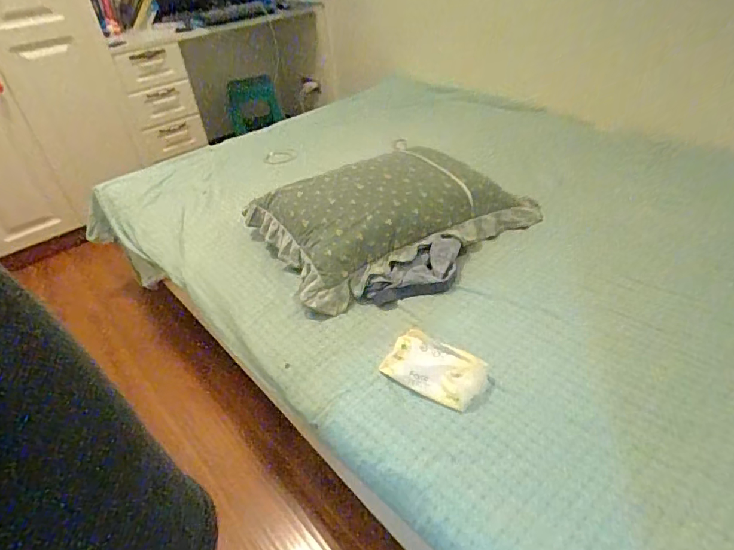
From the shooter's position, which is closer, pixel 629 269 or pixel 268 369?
pixel 268 369

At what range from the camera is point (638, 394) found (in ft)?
2.617

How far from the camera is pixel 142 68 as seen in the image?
2006mm

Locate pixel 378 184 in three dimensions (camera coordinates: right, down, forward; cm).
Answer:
(2.8, -22.3, 113.8)

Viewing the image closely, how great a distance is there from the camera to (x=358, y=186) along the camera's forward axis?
1137 millimetres

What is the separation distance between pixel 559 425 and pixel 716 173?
3.756 ft

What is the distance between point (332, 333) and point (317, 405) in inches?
6.70

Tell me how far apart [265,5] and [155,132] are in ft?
2.588

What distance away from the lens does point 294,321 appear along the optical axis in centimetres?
100.8

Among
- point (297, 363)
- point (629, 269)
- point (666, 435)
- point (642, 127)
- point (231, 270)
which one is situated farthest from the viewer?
point (642, 127)

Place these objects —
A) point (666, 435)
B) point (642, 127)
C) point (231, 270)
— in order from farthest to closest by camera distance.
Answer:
1. point (642, 127)
2. point (231, 270)
3. point (666, 435)

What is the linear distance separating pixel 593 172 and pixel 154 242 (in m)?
1.495

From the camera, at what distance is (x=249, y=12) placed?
2.028m

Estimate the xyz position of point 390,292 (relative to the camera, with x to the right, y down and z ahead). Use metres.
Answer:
(0.052, 0.038, 1.033)

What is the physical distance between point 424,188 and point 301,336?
0.489m

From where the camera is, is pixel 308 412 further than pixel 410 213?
No

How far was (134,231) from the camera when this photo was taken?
1.427m

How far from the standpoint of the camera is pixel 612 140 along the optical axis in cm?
158.1

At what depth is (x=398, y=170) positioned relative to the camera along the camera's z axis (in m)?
1.203

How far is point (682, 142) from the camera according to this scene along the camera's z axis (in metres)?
1.517

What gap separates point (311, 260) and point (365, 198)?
7.96 inches

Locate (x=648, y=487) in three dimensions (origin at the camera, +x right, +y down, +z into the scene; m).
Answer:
(0.403, 0.305, 0.663)

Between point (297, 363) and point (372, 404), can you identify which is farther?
point (297, 363)
